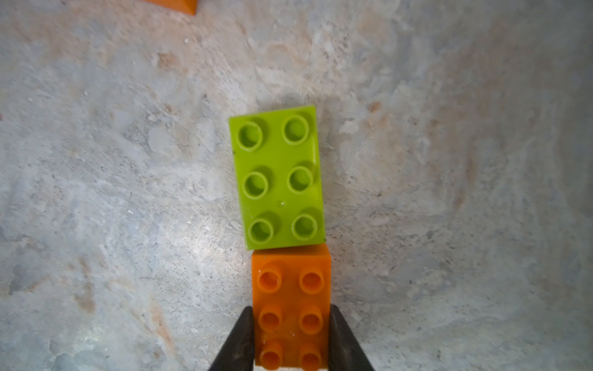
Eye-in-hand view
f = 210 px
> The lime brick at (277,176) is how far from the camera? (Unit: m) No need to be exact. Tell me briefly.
Around 0.08 m.
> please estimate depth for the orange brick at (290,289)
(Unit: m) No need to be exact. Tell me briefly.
Its depth is about 0.08 m.
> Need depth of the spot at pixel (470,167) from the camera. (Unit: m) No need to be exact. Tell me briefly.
Close to 0.09 m.
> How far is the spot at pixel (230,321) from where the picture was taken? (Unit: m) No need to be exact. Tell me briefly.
Roughly 0.11 m.
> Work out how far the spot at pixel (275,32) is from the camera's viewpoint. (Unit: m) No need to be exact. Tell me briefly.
I'd estimate 0.09 m.
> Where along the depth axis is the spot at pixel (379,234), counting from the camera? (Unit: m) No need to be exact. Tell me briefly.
I'd estimate 0.10 m.
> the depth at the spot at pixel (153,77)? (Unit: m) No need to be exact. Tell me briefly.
About 0.10 m.
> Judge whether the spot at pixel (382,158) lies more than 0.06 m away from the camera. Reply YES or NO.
YES
